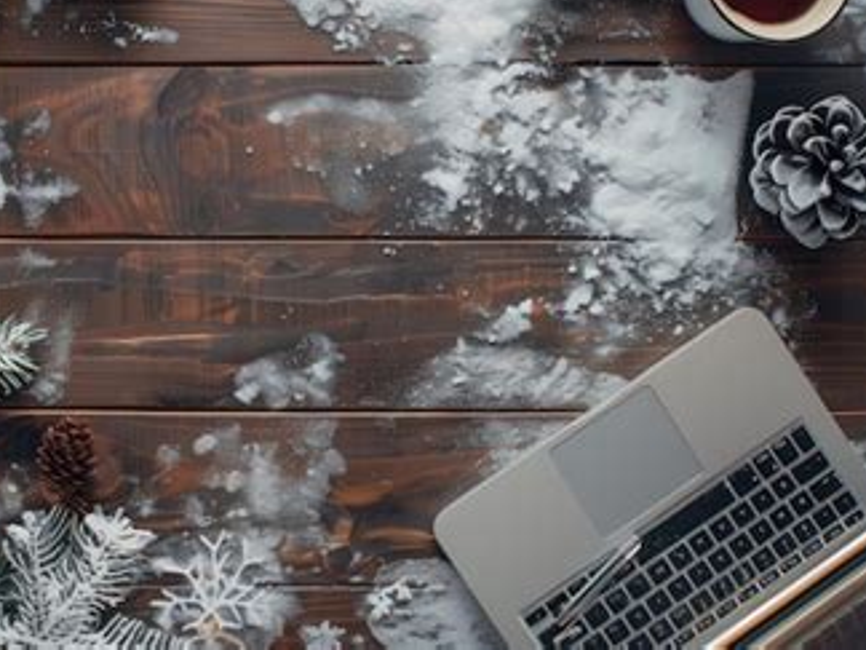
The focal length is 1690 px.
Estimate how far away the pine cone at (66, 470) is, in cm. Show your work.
Edges: (71, 418), (71, 509)
Physical size ~ 6.5 cm
Size in the image = 509 - 418 = 91 px
Distance = focal length * physical size / size in the image = 1690 * 6.5 / 91 = 120.7 cm
